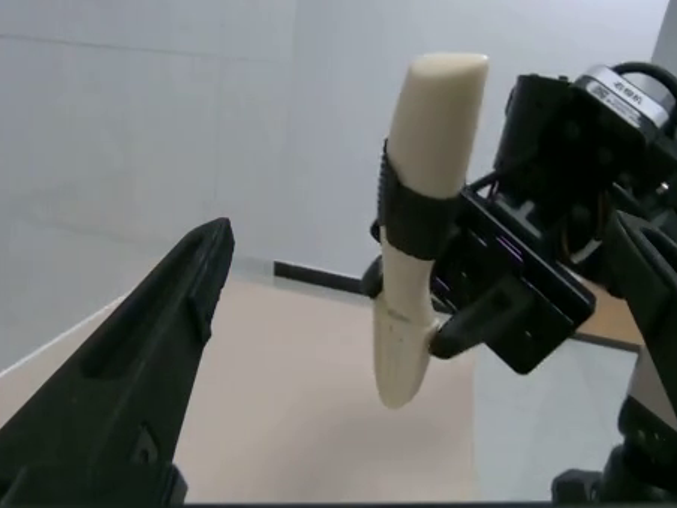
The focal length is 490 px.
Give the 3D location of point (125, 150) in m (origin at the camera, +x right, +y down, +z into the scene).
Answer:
(-0.305, -0.147, 0.728)

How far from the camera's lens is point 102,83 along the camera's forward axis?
65.7 cm

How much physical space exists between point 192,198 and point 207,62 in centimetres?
24.4

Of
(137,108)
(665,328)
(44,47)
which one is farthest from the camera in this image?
(137,108)

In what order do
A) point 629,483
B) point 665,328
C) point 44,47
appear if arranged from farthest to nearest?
point 44,47 → point 629,483 → point 665,328

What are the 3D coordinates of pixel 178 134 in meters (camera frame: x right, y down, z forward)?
(-0.269, -0.201, 0.853)

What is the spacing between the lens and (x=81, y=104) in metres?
0.629

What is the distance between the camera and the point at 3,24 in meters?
0.511

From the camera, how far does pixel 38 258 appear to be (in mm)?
604

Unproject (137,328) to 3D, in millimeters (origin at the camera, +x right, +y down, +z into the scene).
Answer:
(-37, 14, 92)

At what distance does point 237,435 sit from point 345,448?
118 mm

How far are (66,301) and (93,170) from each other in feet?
0.579

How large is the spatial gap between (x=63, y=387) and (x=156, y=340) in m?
0.015

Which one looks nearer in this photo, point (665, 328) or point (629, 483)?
point (665, 328)

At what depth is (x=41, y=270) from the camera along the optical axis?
24.12 inches

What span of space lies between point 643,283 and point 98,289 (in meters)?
0.748

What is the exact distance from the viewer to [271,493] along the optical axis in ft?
1.533

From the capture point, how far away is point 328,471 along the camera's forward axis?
1.642 feet

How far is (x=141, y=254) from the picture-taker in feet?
2.669

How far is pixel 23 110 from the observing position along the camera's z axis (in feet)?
1.803

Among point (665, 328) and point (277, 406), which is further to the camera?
point (277, 406)

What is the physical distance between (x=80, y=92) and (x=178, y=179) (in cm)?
27.0

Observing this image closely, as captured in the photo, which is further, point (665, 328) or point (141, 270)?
point (141, 270)
